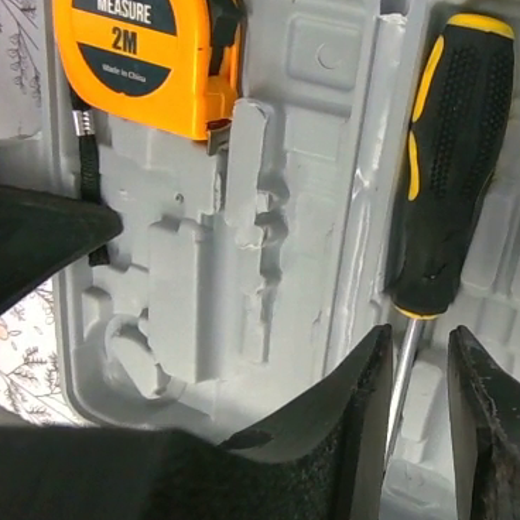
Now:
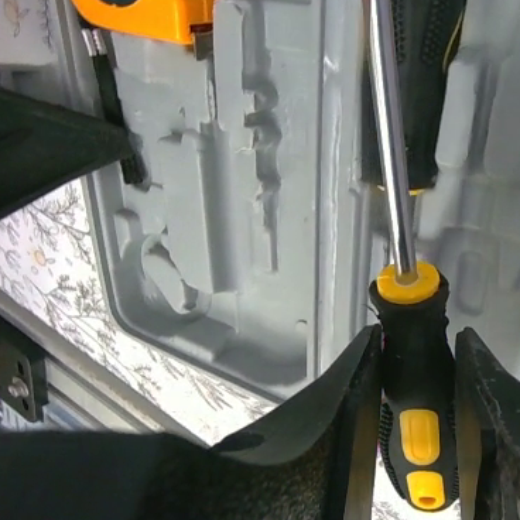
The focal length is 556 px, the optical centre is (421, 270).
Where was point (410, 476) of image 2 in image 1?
hidden
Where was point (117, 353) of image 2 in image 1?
hidden
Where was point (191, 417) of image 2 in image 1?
hidden
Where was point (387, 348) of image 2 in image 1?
moved
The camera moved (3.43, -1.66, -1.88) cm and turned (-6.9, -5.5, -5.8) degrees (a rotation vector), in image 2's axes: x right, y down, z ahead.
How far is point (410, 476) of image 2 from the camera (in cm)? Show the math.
In image 1: hidden, so can't triangulate
Depth by eye ≈ 15.2 cm
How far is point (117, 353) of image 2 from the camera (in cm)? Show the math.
In image 1: hidden, so can't triangulate
Depth by eye ≈ 31.4 cm
